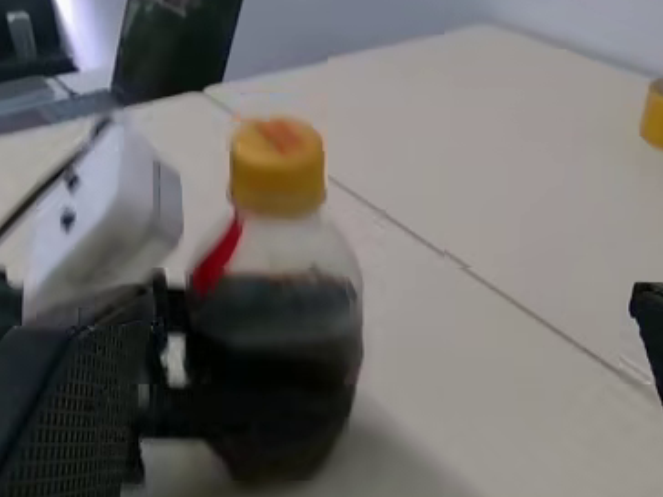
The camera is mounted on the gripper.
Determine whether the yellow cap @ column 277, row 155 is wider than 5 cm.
no
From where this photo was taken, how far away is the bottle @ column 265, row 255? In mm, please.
238 mm
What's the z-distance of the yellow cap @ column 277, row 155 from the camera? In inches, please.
8.9 in
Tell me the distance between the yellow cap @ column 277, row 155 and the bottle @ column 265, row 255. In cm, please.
3.4 cm
